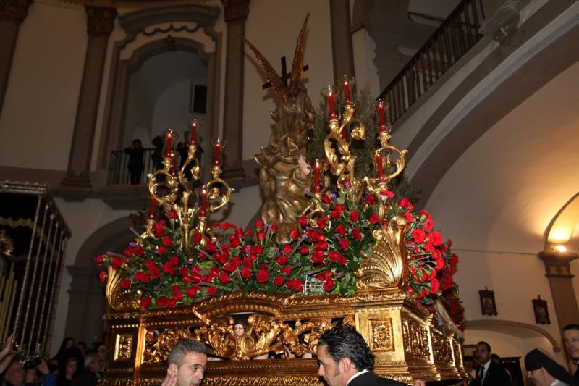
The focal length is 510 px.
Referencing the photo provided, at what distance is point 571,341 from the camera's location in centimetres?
372

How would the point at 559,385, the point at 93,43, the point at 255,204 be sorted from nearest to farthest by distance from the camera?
the point at 559,385 → the point at 255,204 → the point at 93,43

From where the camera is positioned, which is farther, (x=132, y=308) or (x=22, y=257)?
(x=22, y=257)

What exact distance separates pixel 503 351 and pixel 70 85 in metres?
11.0

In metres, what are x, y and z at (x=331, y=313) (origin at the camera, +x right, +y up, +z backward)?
(0.23, -0.65, -2.74)

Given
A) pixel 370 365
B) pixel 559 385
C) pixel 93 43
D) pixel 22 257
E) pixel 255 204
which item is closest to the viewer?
pixel 370 365

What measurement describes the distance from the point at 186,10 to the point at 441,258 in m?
11.6

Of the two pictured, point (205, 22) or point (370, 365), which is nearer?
point (370, 365)

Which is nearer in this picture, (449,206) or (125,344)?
(125,344)

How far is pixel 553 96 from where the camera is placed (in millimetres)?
6117

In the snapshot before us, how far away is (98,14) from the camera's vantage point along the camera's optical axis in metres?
12.9

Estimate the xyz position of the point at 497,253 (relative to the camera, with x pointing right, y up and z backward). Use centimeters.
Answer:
(373, -109, -919)

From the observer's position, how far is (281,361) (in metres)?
2.78

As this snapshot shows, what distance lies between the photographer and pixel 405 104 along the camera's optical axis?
8.59 meters

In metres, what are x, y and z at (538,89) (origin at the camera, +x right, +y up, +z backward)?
(2.92, 1.21, -6.02)

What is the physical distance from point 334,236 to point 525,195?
6241mm

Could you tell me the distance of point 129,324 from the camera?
3.39 meters

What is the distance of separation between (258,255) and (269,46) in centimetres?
927

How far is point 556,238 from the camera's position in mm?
9250

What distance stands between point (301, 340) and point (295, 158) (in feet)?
6.60

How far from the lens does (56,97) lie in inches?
473

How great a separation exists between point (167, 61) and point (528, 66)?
10.5 m

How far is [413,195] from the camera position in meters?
6.48
